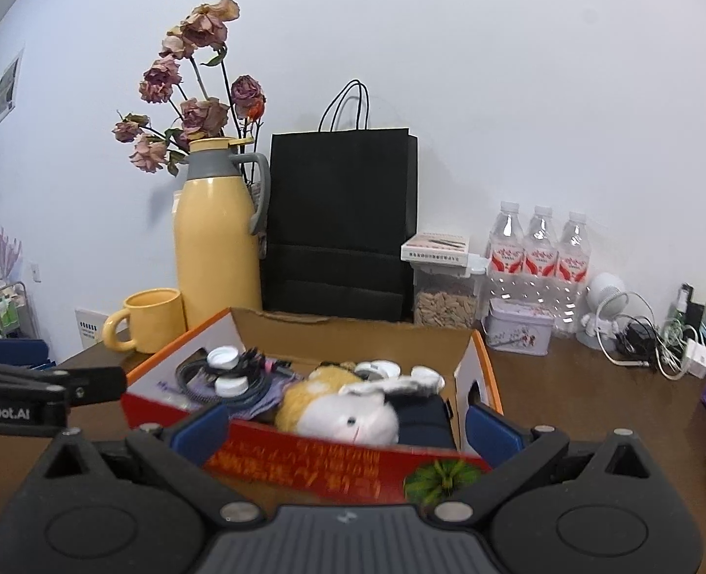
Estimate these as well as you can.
[request] From the camera, how far is the yellow mug at pixel (150,321)? Tell me briefly.
[reply] About 19 inches.
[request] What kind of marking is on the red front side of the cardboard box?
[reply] Printed writing and a green plant-like picture
[request] I'm checking: the seed jar at pixel (446,294) further than 50 inches from the camera?
[reply] Nope.
[request] please estimate depth for the tin at pixel (519,328)
Tell me briefly.
[reply] Estimated at 20 inches.
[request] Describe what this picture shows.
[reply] A robot gripper faces an open cardboard box of assorted items on a brown table, with a mug, a pitcher of dried flowers, a black bag and bottles behind it.
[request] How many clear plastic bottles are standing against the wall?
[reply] There are three clear plastic bottles.
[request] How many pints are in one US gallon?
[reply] Eight pints
